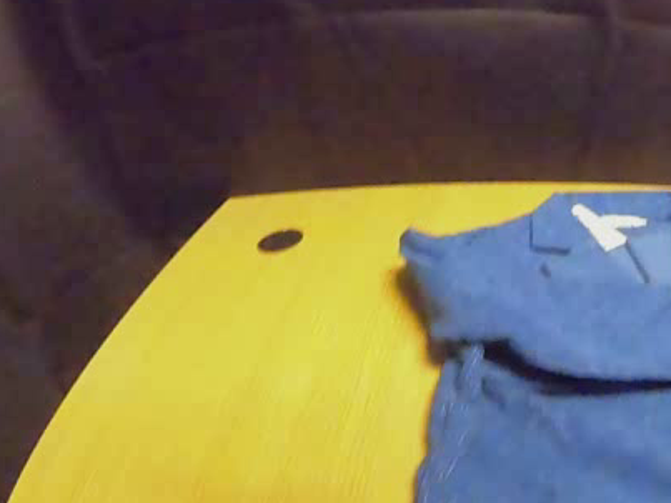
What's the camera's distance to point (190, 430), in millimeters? 361
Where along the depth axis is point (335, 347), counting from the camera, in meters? 0.41
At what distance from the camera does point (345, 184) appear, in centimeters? 73
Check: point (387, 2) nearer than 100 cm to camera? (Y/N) Y
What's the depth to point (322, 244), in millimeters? 583
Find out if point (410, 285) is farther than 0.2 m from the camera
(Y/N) Y
